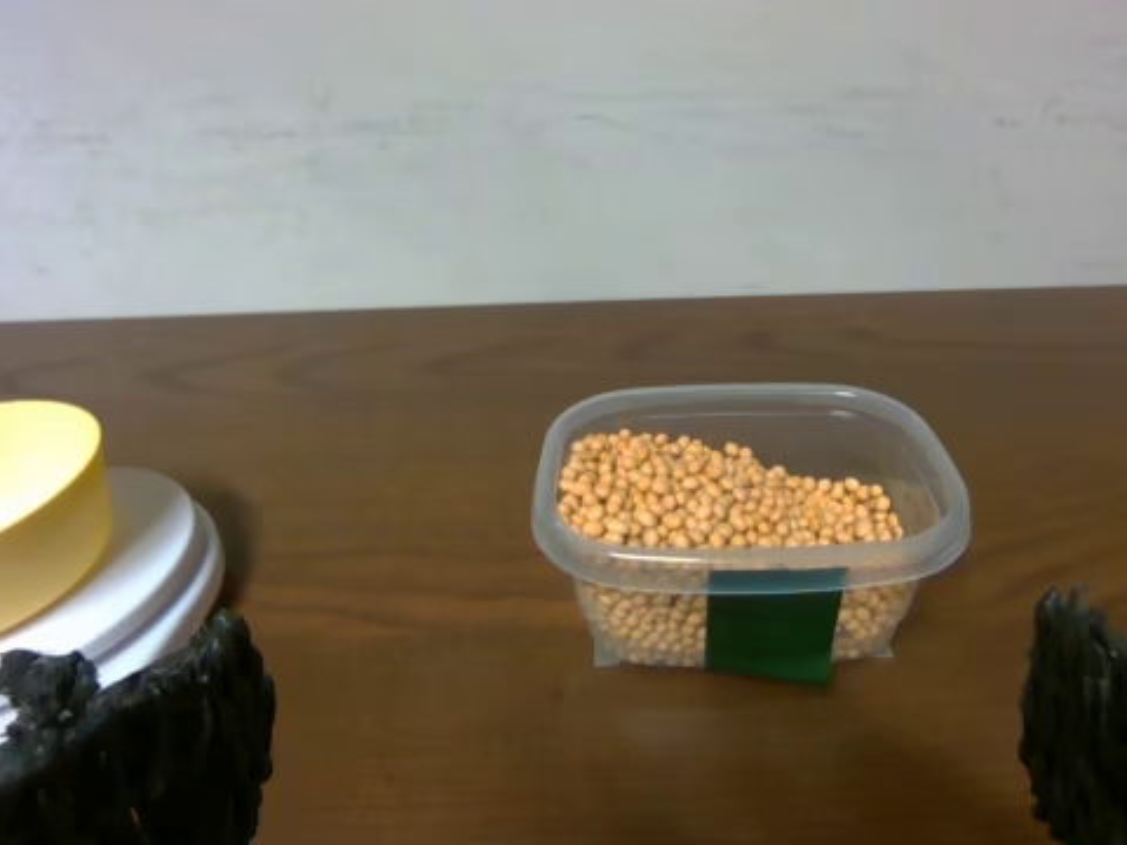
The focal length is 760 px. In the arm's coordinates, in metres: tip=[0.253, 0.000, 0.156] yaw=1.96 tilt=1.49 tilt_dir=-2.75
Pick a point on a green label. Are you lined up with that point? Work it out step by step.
Green label: pixel (771, 630)
Going straight down, the gripper lands: below the image
Gap right in the image ≈ 0.043 m
Gap up in the image ≈ 0.133 m
Image right, in the arm's axes = (cos(yaw), sin(yaw)) = (cos(1.96), sin(1.96)) = (-0.379, 0.925)
Image up, in the arm's axes = (-sin(yaw), cos(yaw)) = (-0.925, -0.379)
Move = gap right * image right + gap up * image up = 0.043 * (-0.379, 0.925) + 0.133 * (-0.925, -0.379) = (-0.139, -0.011) m
New position = tip + move = (0.253, 0.000) + (-0.139, -0.011) = (0.114, -0.011) m
Distance to move = sqrt((-0.139)^2 + (-0.011)^2) = 0.139 m
Lined up (within 0.02 m)? 0.139 >= 0.02, so no
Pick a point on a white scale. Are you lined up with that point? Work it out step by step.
White scale: pixel (130, 613)
Going straight down, the gripper lands: below the image
Gap right in the image ≈ -0.195 m
Gap up in the image ≈ 0.145 m
Image right, in the arm's axes = (cos(yaw), sin(yaw)) = (cos(1.96), sin(1.96)) = (-0.379, 0.925)
Image up, in the arm's axes = (-sin(yaw), cos(yaw)) = (-0.925, -0.379)
Move = gap right * image right + gap up * image up = -0.195 * (-0.379, 0.925) + 0.145 * (-0.925, -0.379) = (-0.060, -0.235) m
New position = tip + move = (0.253, 0.000) + (-0.060, -0.235) = (0.193, -0.235) m
Distance to move = sqrt((-0.060)^2 + (-0.235)^2) = 0.243 m
Lined up (within 0.02 m)? 0.243 >= 0.02, so no
